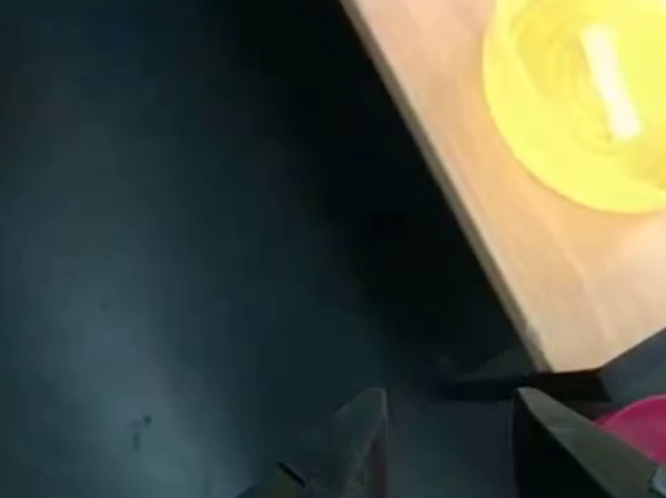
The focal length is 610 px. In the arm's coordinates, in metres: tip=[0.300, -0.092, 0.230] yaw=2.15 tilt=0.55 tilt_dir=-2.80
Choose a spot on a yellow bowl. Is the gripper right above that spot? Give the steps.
Yellow bowl: pixel (663, 86)
Spot straight below the gripper: (365, 428)
Offset right in the image: about 0.103 m
Offset up in the image: about 0.131 m
Image right, in the arm's axes = (cos(yaw), sin(yaw)) = (cos(2.15), sin(2.15)) = (-0.547, 0.837)
Image up, in the arm's axes = (-sin(yaw), cos(yaw)) = (-0.837, -0.547)
Move = offset right * image right + offset up * image up = 0.103 * (-0.547, 0.837) + 0.131 * (-0.837, -0.547) = (-0.166, 0.015) m
Target = tip + move = (0.300, -0.092) + (-0.166, 0.015) = (0.134, -0.077) m
Distance to move = sqrt((-0.166)^2 + 0.015^2) = 0.167 m
Lined up (within 0.02 m)? 0.167 >= 0.02, so no
